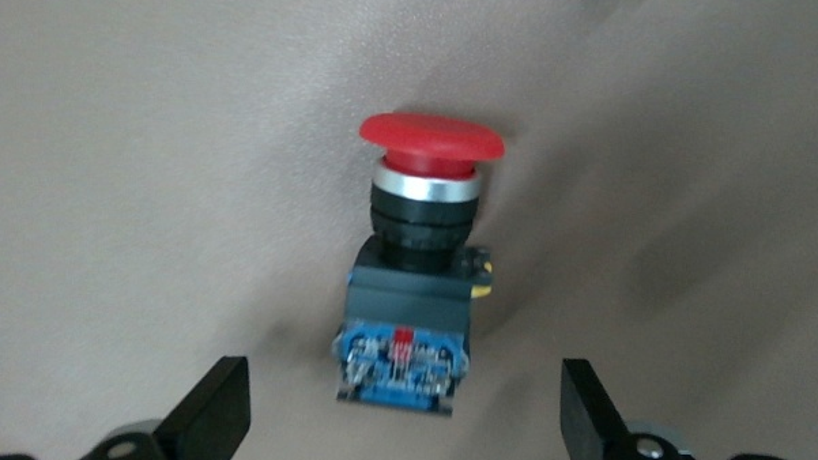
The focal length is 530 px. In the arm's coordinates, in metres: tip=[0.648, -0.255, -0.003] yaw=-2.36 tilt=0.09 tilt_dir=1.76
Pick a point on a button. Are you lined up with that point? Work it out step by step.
Button: at (415, 248)
Going straight down, the gripper lands at: (406, 370)
Gap right in the picture ≈ 0.006 m
Gap up in the picture ≈ 0.046 m
Picture right, in the arm's axes = (cos(yaw), sin(yaw)) = (cos(-2.36), sin(-2.36)) = (-0.710, -0.704)
Picture up, in the arm's axes = (-sin(yaw), cos(yaw)) = (0.704, -0.710)
Move = gap right × picture right + gap up × picture up = 0.006 × (-0.710, -0.704) + 0.046 × (0.704, -0.710) = (0.028, -0.037) m
Goal = tip + move = (0.648, -0.255) + (0.028, -0.037) = (0.676, -0.292) m
Distance to move = √(0.028² + (-0.037)²) = 0.046 m
Lined up (within 0.02 m)? 0.046 ≥ 0.02, so no
